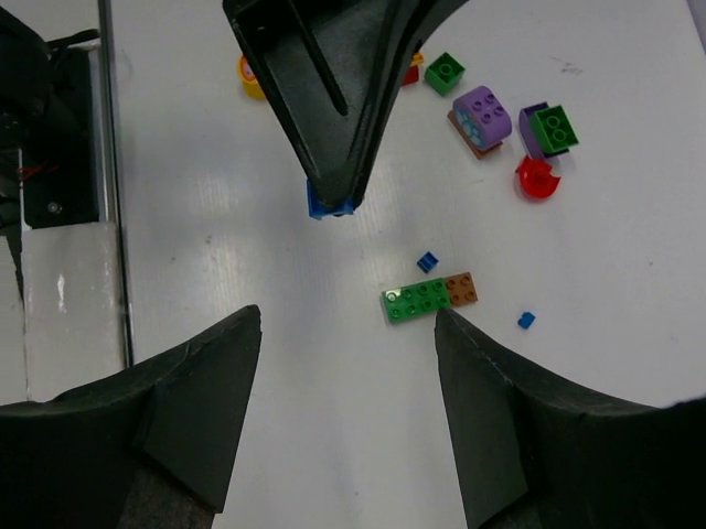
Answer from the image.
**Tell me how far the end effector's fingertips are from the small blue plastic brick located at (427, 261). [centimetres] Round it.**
Straight-line range from the fingertips to the small blue plastic brick located at (427, 261): 31 cm.

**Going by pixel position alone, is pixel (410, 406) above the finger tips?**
No.

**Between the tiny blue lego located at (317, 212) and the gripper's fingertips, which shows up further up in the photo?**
In the photo, the tiny blue lego located at (317, 212) appears further up.

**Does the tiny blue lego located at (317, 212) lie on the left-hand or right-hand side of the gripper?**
Relative to my fingers, the tiny blue lego located at (317, 212) is on my left.

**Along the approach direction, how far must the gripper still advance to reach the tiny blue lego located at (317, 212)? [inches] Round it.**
In the gripper's forward direction, the gap from the tips to the tiny blue lego located at (317, 212) measures 2 in.

